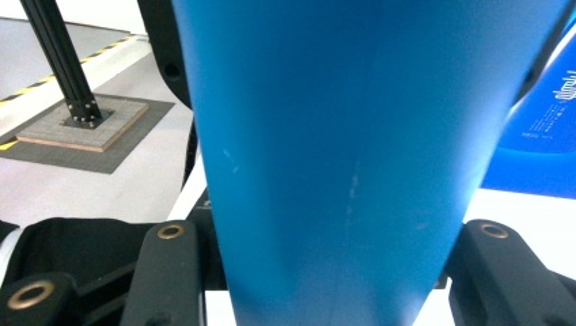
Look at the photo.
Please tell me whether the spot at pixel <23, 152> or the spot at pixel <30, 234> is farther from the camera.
spot at pixel <23, 152>
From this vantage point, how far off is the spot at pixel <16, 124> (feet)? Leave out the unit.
5
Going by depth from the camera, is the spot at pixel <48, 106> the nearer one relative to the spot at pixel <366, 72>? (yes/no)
no
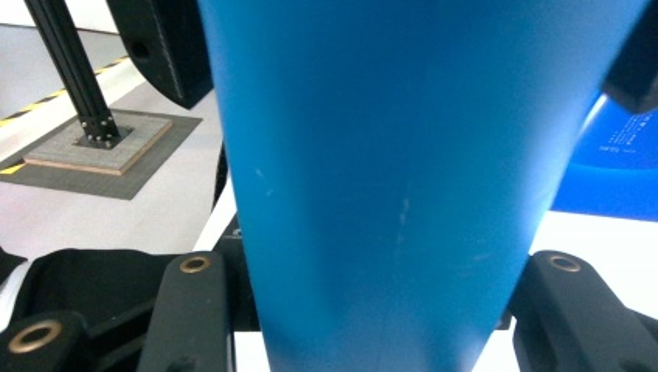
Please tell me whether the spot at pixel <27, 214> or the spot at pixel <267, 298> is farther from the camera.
spot at pixel <27, 214>
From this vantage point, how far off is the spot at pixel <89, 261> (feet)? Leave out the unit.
1
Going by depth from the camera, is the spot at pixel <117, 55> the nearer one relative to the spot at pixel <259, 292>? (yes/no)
no
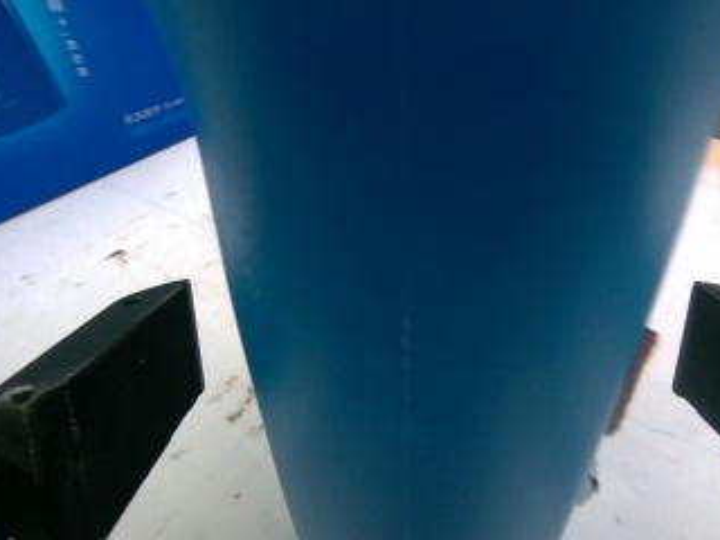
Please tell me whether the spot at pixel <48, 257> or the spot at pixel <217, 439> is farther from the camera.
spot at pixel <48, 257>
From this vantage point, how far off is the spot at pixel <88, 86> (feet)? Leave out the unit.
1
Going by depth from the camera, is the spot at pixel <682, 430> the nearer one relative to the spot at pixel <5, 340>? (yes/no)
yes
